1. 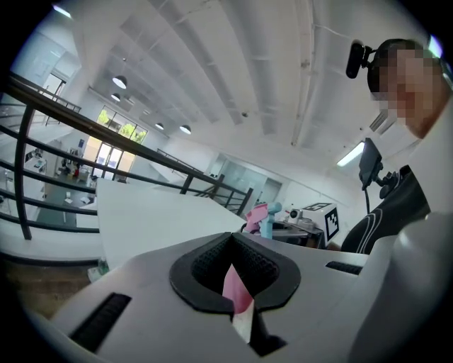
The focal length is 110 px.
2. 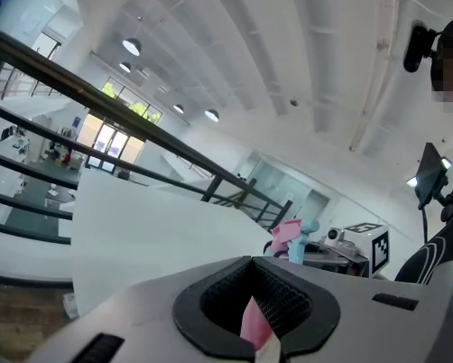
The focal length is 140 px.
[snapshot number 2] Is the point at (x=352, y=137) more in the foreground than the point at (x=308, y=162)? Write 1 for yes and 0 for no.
1

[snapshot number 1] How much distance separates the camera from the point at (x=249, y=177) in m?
6.51 m from the camera.

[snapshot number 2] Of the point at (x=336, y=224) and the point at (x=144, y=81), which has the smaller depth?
Going with the point at (x=336, y=224).

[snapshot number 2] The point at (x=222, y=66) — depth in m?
3.90 m from the camera.

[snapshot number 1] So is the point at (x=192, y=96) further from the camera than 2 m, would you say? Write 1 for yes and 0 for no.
1

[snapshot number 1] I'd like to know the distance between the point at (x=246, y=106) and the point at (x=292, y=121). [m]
The distance is about 1.77 m.

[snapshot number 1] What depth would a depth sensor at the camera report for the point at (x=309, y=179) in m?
I'd estimate 3.51 m.

